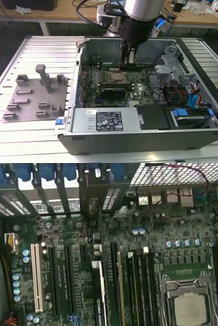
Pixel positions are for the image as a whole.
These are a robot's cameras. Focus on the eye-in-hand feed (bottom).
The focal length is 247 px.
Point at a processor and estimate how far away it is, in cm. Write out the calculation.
Location: (190, 310)
Opposite edges: (174, 311), (206, 308)
Span in the image = √((206 - 174)² + (311 - 308)²) = 32 px
True span ≈ 4.5 cm
Distance = focal length × true span / span in the image = 247 × 4.5 / 32 = 34.7 cm
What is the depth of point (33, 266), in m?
0.306
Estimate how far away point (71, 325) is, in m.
0.321
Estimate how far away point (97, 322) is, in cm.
25.7
